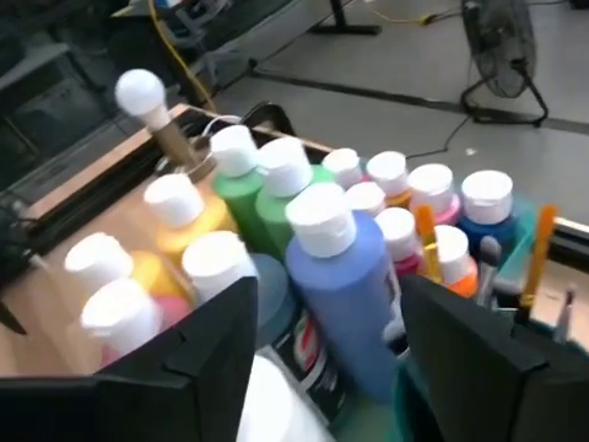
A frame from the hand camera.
Operator: camera to the blue bottle seen at (338, 263) distance pls
[1] 47.8 cm
[2] 18.1 cm
[3] 29.4 cm
[4] 11.1 cm
Robot: 2
Operator: Would moving the gripper 10 cm in its pointing direction leave it still before the larger gold-ferruled brush seen at (426, 220)?
[1] No
[2] Yes
Robot: 1
Operator: The larger gold-ferruled brush seen at (426, 220) on the left side of the tool?
[1] No
[2] Yes
Robot: 1
Operator: I need to line up with the blue bottle seen at (338, 263). How far sideways (centimeters)?
Robot: 0.7 cm to the right.
